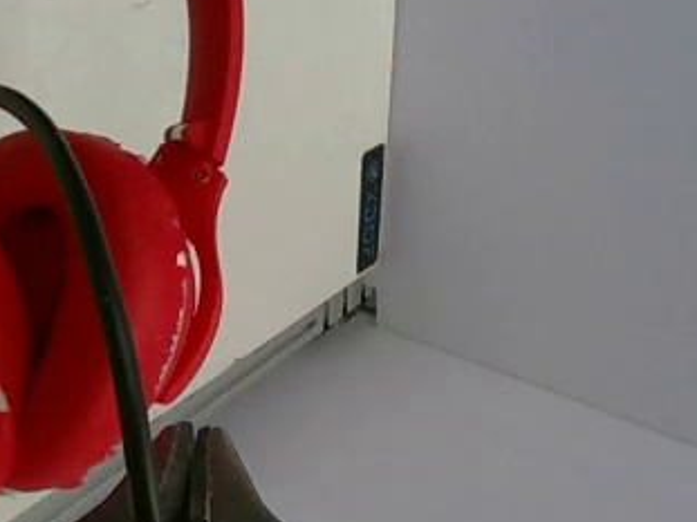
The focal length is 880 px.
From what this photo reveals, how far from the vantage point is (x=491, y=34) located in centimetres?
67.0

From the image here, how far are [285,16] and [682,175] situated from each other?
28.9cm

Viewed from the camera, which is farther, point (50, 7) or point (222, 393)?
point (222, 393)

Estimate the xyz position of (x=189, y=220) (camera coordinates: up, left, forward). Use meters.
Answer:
(0.011, 0.044, 0.239)

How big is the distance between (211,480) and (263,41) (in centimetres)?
49.8

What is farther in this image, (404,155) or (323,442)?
(404,155)

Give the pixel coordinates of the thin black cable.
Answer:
(93, 252)

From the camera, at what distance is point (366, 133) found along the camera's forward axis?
2.329 feet

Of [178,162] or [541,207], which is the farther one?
[541,207]

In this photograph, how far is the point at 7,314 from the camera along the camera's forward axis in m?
0.189

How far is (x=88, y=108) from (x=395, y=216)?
14.19 inches

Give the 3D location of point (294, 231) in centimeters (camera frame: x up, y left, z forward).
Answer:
(2.1, 4.2, 66.6)

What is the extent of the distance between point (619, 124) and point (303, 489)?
0.340m

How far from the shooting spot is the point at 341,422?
706mm

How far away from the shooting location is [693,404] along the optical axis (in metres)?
0.690

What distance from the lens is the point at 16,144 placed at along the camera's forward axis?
0.709ft

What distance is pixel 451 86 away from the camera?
70.1 centimetres

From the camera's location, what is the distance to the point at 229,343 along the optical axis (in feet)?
2.091
